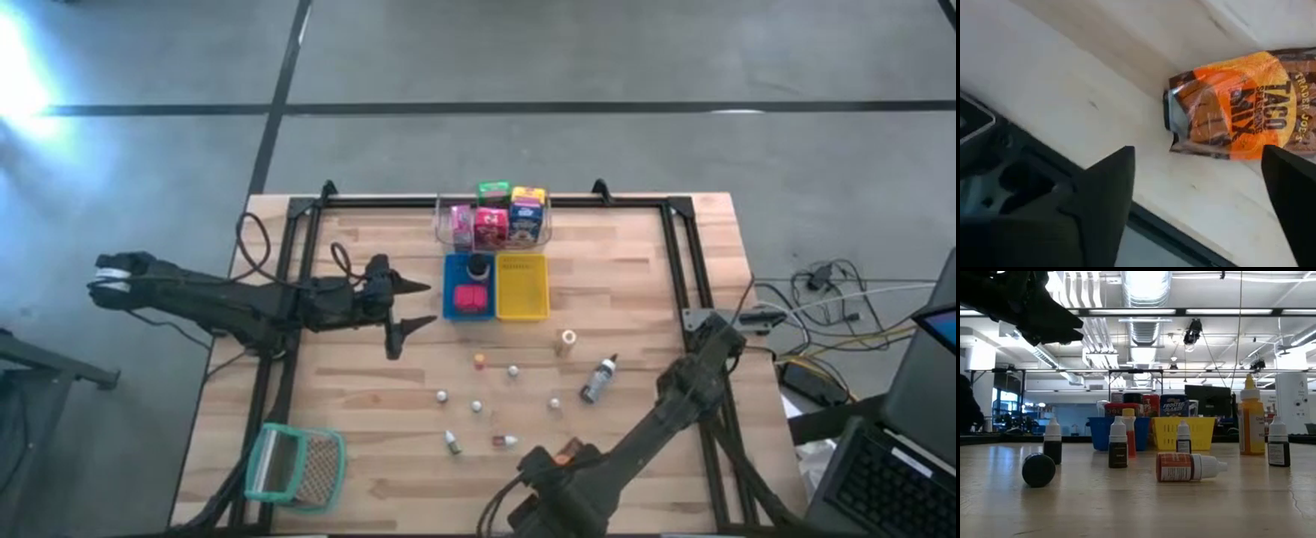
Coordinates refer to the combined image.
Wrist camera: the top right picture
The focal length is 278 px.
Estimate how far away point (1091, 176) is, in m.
0.077
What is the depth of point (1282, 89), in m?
0.189
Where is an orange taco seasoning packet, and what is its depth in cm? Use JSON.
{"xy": [1256, 105], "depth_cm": 18.6}
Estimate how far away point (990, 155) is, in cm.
18.4
